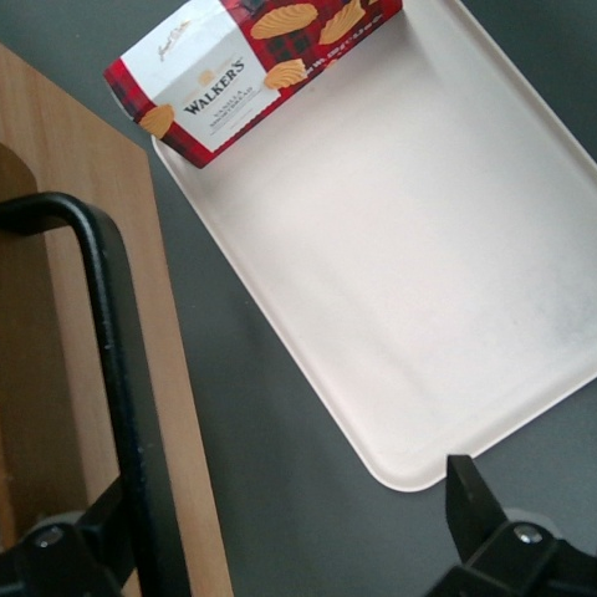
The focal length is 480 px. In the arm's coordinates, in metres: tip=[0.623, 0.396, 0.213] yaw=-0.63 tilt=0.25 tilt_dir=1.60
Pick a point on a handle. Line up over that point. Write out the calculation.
Handle: pixel (113, 350)
Spot straight below the gripper: (365, 384)
Gap right in the picture ≈ -0.037 m
Gap up in the picture ≈ 0.039 m
Picture right, in the arm's axes = (cos(yaw), sin(yaw)) = (cos(-0.63), sin(-0.63)) = (0.808, -0.589)
Picture up, in the arm's axes = (-sin(yaw), cos(yaw)) = (0.589, 0.808)
Move = gap right × picture right + gap up × picture up = -0.037 × (0.808, -0.589) + 0.039 × (0.589, 0.808) = (-0.007, 0.053) m
Target = tip + move = (0.623, 0.396) + (-0.007, 0.053) = (0.616, 0.449) m
Distance to move = √((-0.007)² + 0.053²) = 0.053 m
Lined up before the move (within 0.02 m)? 0.053 ≥ 0.02, so no
